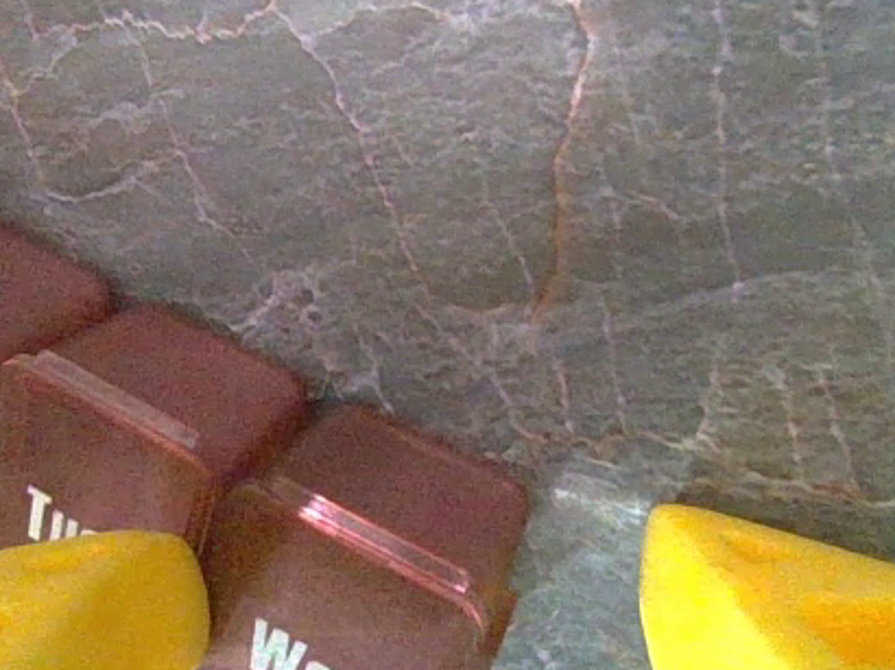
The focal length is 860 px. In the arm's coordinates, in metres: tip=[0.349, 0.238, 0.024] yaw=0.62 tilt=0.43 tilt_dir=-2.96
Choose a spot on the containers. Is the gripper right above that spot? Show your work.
Containers: pixel (132, 431)
Going straight down, the gripper lands at: (407, 545)
Gap right in the image ≈ -0.024 m
Gap up in the image ≈ 0.016 m
Image right, in the arm's axes = (cos(yaw), sin(yaw)) = (cos(0.62), sin(0.62)) = (0.814, 0.581)
Image up, in the arm's axes = (-sin(yaw), cos(yaw)) = (-0.581, 0.814)
Move = gap right × image right + gap up × image up = -0.024 × (0.814, 0.581) + 0.016 × (-0.581, 0.814) = (-0.029, -0.001) m
Target = tip + move = (0.349, 0.238) + (-0.029, -0.001) = (0.320, 0.237) m
Distance to move = √((-0.029)² + (-0.001)²) = 0.029 m
Lined up (within 0.02 m)? 0.029 ≥ 0.02, so no
